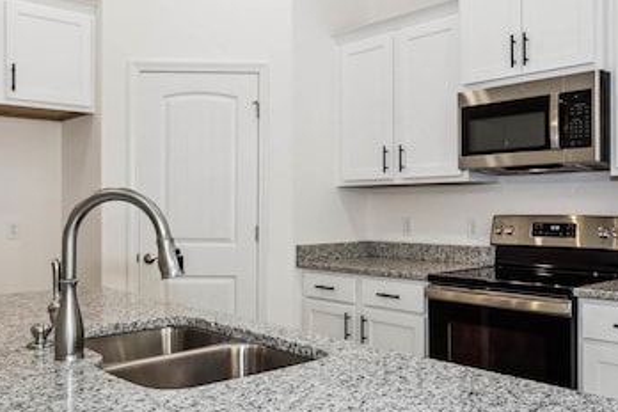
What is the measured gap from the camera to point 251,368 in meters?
1.58

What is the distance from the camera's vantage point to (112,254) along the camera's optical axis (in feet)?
12.3

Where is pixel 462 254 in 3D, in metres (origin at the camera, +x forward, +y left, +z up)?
(3.56, -0.87, -0.28)

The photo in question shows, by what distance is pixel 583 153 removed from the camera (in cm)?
260

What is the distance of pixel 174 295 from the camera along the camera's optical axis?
150 inches

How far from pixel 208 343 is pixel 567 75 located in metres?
1.91

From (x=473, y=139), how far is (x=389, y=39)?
893 mm

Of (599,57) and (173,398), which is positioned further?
(599,57)

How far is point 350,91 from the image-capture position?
387cm

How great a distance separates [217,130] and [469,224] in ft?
5.13

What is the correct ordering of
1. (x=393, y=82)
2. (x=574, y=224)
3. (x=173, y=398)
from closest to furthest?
(x=173, y=398) → (x=574, y=224) → (x=393, y=82)

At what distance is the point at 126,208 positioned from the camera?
3754 millimetres

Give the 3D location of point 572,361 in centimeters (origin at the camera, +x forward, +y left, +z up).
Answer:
(240, -102, -60)

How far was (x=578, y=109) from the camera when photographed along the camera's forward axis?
2.62 meters

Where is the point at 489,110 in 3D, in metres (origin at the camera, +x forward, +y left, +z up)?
(2.98, -0.86, 0.45)

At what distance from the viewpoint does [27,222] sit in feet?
14.0

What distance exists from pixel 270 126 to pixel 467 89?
48.2 inches

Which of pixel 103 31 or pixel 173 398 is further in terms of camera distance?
pixel 103 31

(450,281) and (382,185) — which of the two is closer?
(450,281)

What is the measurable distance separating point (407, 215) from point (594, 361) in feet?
5.67

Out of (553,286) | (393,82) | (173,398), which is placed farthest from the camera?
(393,82)

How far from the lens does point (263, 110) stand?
3.78 metres

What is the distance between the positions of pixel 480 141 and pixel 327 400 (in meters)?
2.24
